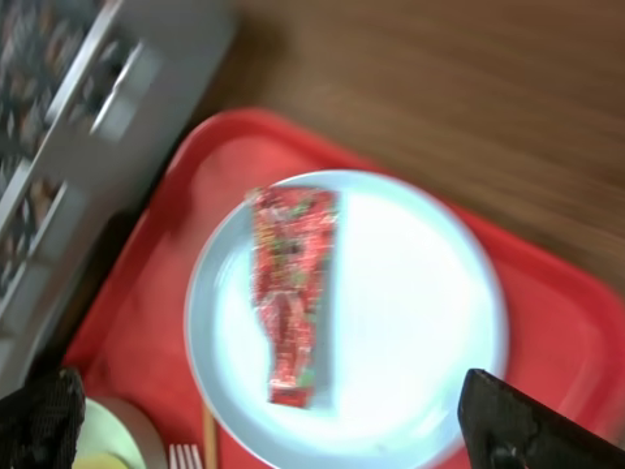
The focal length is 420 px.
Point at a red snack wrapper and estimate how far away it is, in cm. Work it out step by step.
Location: (294, 293)
Edge pixels: (294, 188), (294, 407)
Apparent span = 407 − 188 = 219 px
Real span ≈ 13.4 cm
Distance = focal length × real span ÷ apparent span = 420 × 13.4 ÷ 219 = 25.7 cm
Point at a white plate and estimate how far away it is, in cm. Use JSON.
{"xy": [405, 313], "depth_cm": 25.6}
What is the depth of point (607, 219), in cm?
24.2
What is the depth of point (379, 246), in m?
0.262
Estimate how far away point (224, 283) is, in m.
0.282
